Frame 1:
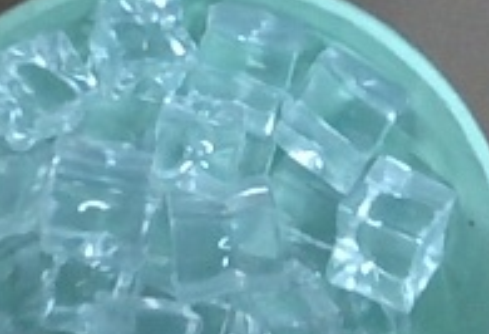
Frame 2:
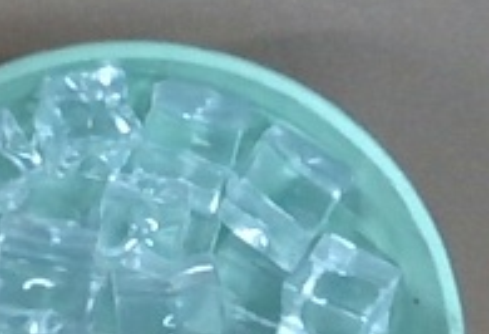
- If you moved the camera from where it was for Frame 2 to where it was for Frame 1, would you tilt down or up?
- down
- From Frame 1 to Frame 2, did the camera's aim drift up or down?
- up
